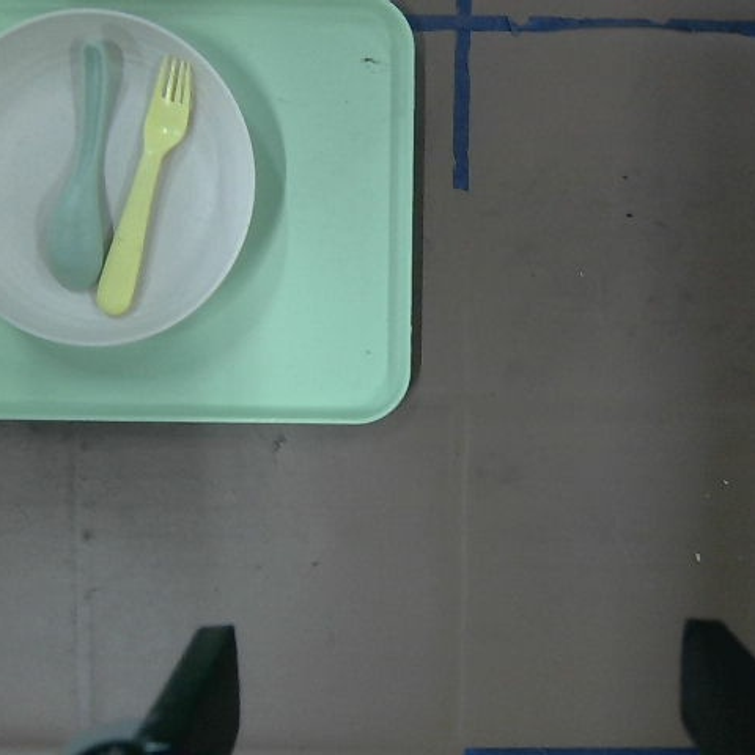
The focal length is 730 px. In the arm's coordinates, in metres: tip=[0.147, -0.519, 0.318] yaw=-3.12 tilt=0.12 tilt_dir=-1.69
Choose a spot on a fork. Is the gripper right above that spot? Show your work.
Fork: at (169, 110)
Where the gripper would land: (414, 472)
Offset right in the picture ~ -0.144 m
Offset up in the picture ~ 0.228 m
Picture right, in the arm's axes = (cos(yaw), sin(yaw)) = (cos(-3.12), sin(-3.12)) = (-1.000, -0.022)
Picture up, in the arm's axes = (-sin(yaw), cos(yaw)) = (0.022, -1.000)
Move = offset right * picture right + offset up * picture up = -0.144 * (-1.000, -0.022) + 0.228 * (0.022, -1.000) = (0.149, -0.225) m
Target = tip + move = (0.147, -0.519) + (0.149, -0.225) = (0.296, -0.744) m
Distance to move = sqrt(0.149**2 + (-0.225)**2) = 0.270 m
Lined up (within 0.02 m)? 0.270 >= 0.02, so no
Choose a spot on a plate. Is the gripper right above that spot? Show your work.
Plate: at (0, 150)
Where the gripper would land: (414, 472)
Offset right in the picture ~ -0.251 m
Offset up in the picture ~ 0.208 m
Picture right, in the arm's axes = (cos(yaw), sin(yaw)) = (cos(-3.12), sin(-3.12)) = (-1.000, -0.022)
Picture up, in the arm's axes = (-sin(yaw), cos(yaw)) = (0.022, -1.000)
Move = offset right * picture right + offset up * picture up = -0.251 * (-1.000, -0.022) + 0.208 * (0.022, -1.000) = (0.256, -0.202) m
Target = tip + move = (0.147, -0.519) + (0.256, -0.202) = (0.403, -0.721) m
Distance to move = sqrt(0.256**2 + (-0.202)**2) = 0.326 m
Lined up (within 0.02 m)? 0.326 >= 0.02, so no
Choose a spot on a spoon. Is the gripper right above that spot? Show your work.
Spoon: at (77, 227)
Where the gripper would land: (414, 472)
Offset right in the picture ~ -0.204 m
Offset up in the picture ~ 0.159 m
Picture right, in the arm's axes = (cos(yaw), sin(yaw)) = (cos(-3.12), sin(-3.12)) = (-1.000, -0.022)
Picture up, in the arm's axes = (-sin(yaw), cos(yaw)) = (0.022, -1.000)
Move = offset right * picture right + offset up * picture up = -0.204 * (-1.000, -0.022) + 0.159 * (0.022, -1.000) = (0.207, -0.155) m
Target = tip + move = (0.147, -0.519) + (0.207, -0.155) = (0.354, -0.674) m
Distance to move = sqrt(0.207**2 + (-0.155)**2) = 0.259 m
Lined up (within 0.02 m)? 0.259 >= 0.02, so no
